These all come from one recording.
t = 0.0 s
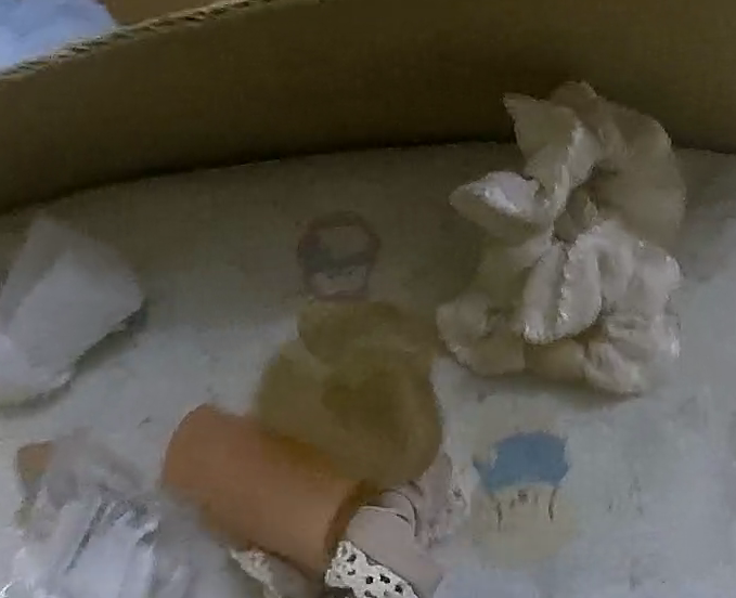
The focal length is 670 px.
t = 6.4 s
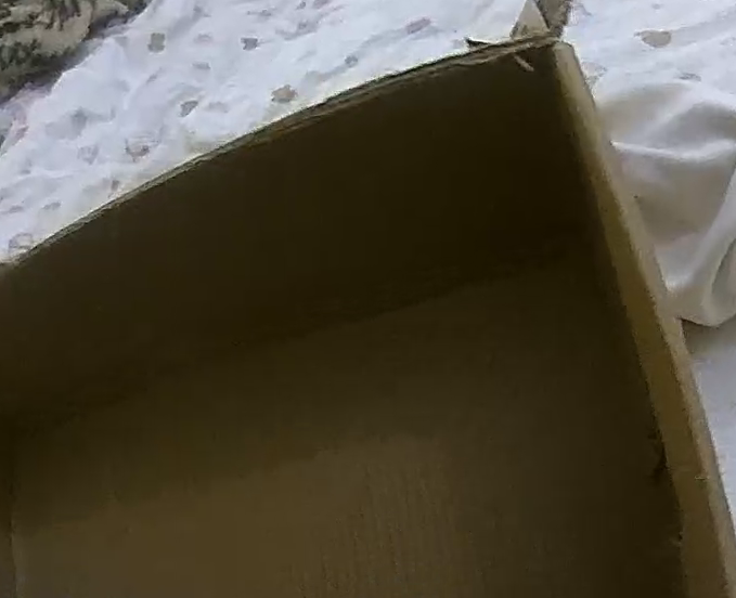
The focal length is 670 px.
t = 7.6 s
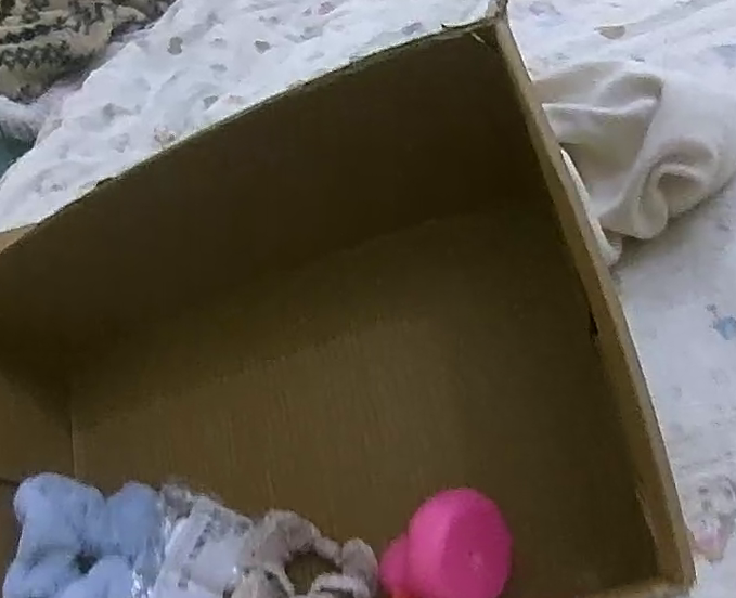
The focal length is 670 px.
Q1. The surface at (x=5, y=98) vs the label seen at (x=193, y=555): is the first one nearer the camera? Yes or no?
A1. No.

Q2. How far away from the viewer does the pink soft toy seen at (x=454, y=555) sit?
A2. 210 millimetres.

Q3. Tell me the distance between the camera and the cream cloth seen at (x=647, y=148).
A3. 277 millimetres.

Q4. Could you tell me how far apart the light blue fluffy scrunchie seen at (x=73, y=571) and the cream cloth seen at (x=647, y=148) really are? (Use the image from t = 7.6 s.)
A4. 313 millimetres.

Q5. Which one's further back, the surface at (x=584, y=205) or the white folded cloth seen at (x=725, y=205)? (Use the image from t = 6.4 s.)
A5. The white folded cloth seen at (x=725, y=205).

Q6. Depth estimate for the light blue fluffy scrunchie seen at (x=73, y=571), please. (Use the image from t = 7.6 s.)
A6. 250 millimetres.

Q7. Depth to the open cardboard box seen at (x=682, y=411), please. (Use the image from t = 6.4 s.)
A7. 99 millimetres.

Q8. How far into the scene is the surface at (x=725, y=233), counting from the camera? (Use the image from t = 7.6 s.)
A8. 285 millimetres.

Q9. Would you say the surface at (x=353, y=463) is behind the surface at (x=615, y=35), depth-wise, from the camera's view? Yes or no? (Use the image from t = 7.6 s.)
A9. No.

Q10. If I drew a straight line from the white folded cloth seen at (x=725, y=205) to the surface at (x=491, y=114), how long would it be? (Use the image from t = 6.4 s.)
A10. 107 millimetres.

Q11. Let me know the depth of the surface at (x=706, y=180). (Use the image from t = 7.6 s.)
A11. 276 millimetres.

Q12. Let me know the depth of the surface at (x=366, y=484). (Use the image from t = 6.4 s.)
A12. 215 millimetres.

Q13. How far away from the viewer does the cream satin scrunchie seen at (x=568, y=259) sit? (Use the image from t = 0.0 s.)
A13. 115 millimetres.

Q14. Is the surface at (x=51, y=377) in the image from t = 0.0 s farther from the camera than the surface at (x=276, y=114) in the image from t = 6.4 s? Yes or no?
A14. No.

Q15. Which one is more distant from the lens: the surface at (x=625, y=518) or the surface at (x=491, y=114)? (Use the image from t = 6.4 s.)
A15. The surface at (x=625, y=518).

